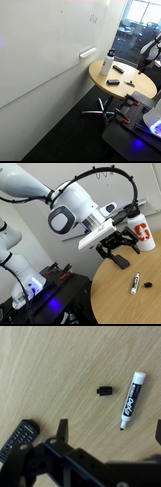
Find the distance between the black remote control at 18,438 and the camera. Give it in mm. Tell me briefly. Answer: 390 millimetres.
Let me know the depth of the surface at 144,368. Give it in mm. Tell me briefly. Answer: Around 284 millimetres.
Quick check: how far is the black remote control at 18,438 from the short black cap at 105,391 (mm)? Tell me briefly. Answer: 236 millimetres or so.
